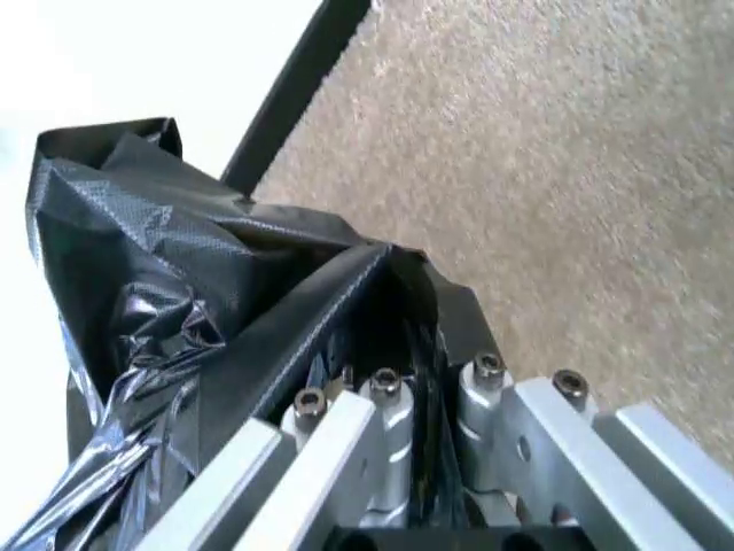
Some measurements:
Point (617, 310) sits 27 centimetres from the camera.
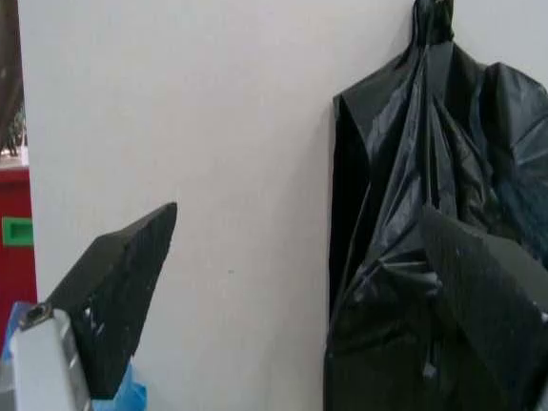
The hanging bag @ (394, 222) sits 39 centimetres from the camera.
